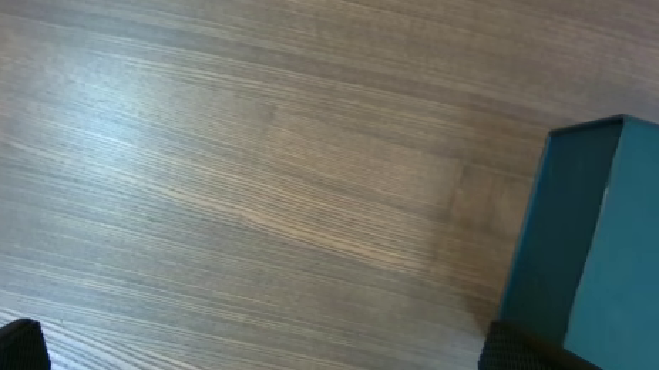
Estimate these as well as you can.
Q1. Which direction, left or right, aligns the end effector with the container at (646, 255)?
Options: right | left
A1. right

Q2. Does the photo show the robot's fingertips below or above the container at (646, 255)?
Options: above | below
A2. below

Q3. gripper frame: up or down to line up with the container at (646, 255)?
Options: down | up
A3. down

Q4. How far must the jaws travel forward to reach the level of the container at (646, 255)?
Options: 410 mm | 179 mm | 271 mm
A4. 179 mm

